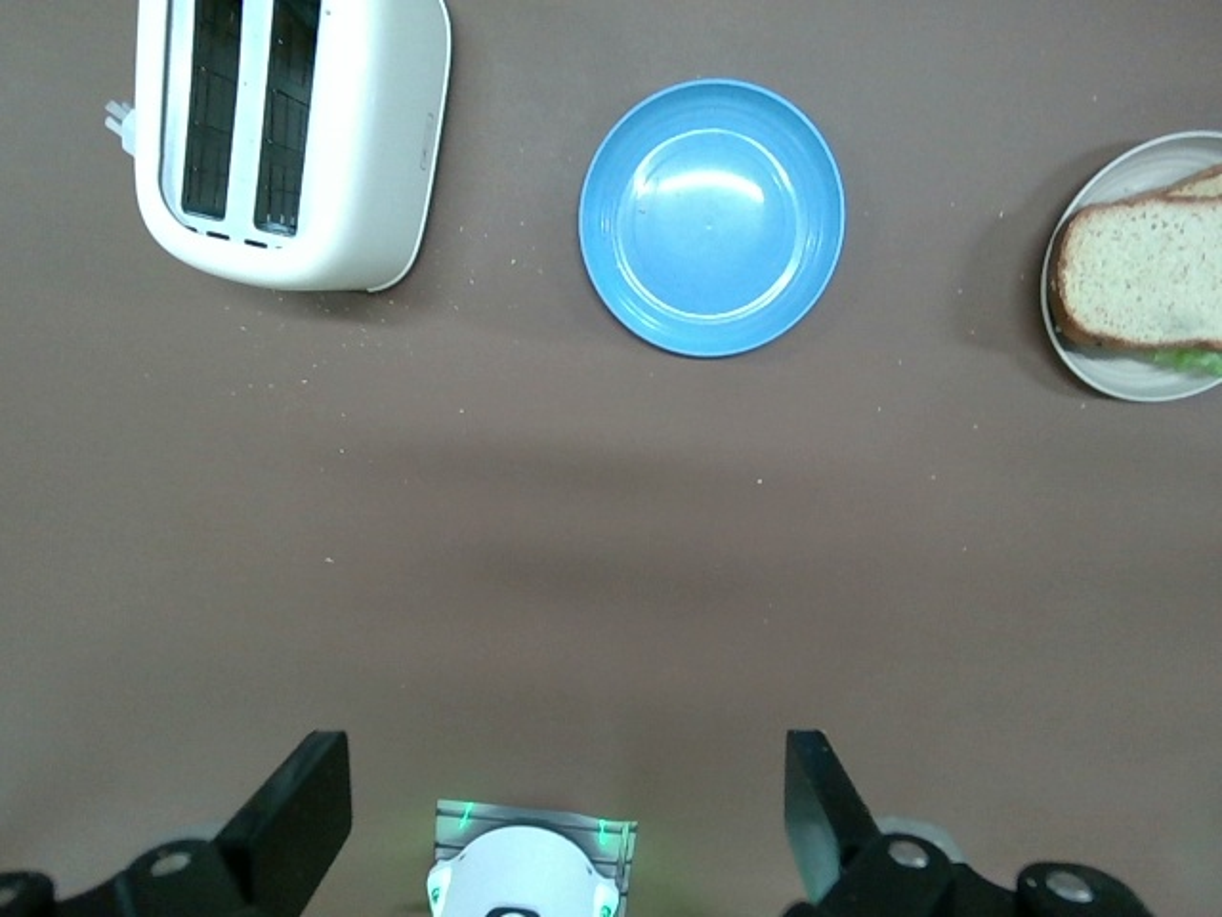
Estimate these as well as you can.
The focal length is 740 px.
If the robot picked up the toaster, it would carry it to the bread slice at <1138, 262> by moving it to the right in the frame.
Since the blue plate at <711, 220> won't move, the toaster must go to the right in the image to meet it.
